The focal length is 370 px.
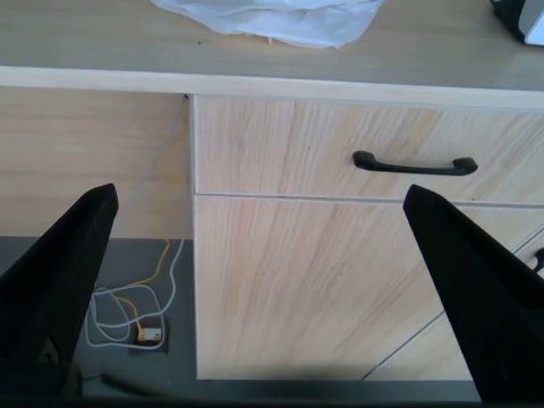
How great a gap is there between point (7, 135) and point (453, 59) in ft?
3.121

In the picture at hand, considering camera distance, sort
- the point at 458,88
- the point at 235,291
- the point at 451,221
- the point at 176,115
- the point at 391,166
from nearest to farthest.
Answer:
the point at 451,221 → the point at 458,88 → the point at 391,166 → the point at 235,291 → the point at 176,115

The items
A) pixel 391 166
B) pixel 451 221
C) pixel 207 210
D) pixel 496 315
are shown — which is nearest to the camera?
pixel 496 315

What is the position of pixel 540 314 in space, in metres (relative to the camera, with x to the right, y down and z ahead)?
(0.054, 0.022, 0.081)

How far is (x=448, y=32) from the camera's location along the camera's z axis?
0.396m

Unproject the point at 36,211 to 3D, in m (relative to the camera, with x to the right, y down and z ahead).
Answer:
(-0.709, 0.022, 1.073)

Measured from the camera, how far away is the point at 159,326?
104.9cm

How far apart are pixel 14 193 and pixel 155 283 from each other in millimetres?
482

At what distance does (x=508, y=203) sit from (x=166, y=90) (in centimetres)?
39.7

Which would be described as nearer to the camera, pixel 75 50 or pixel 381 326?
pixel 75 50

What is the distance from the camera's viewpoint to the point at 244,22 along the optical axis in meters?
0.315

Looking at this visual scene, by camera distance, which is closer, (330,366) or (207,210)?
(207,210)

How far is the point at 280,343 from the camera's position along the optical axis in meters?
0.770

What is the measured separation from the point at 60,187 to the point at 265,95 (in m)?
0.915

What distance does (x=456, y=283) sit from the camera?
103mm

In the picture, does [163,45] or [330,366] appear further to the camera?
[330,366]

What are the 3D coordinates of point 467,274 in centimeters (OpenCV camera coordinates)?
(4.8, 1.8, 9.9)

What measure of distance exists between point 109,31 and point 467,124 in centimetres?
33.0

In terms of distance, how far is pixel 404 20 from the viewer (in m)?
0.398

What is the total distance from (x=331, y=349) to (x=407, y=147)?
0.566 m

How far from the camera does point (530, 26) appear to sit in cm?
39.5

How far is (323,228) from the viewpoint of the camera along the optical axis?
466 mm

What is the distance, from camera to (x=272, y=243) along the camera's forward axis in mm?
481
